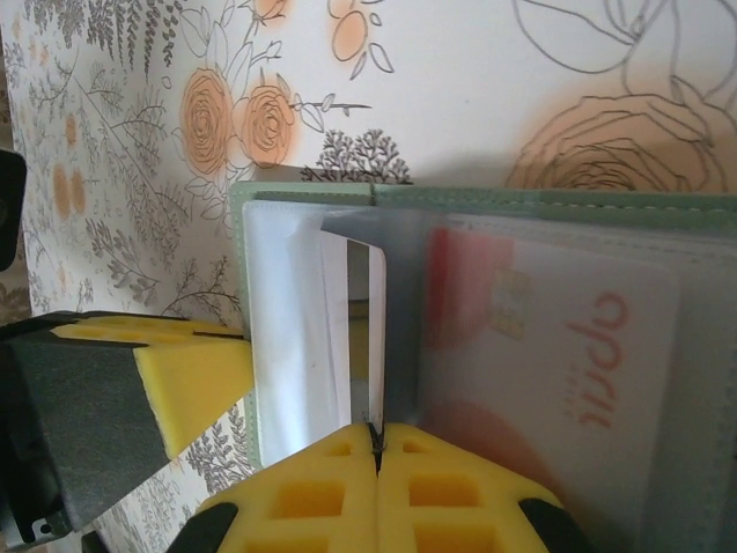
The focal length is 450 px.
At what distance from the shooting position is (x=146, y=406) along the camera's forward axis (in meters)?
0.129

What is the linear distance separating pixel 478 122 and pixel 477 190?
0.047ft

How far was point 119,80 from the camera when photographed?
223 millimetres

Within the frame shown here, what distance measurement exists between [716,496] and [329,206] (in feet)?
0.333

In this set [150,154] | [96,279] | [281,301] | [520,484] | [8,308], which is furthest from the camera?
[8,308]

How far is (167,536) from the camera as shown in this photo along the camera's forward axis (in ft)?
0.862

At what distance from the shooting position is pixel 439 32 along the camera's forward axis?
3.89 inches

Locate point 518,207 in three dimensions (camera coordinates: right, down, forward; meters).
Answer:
(0.029, -0.013, 0.088)

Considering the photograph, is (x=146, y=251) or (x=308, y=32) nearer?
(x=308, y=32)

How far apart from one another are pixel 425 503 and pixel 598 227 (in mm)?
53

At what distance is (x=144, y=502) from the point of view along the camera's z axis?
0.284 m

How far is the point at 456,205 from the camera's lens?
0.323 feet

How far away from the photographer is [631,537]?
0.073 m

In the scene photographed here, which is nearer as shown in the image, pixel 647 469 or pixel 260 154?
pixel 647 469

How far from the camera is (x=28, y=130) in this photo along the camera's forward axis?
36.4 cm

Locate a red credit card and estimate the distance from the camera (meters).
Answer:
(542, 336), 0.080 meters

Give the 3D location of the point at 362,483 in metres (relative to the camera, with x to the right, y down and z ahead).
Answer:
(-0.001, 0.031, 0.068)

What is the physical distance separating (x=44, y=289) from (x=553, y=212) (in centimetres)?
44.8
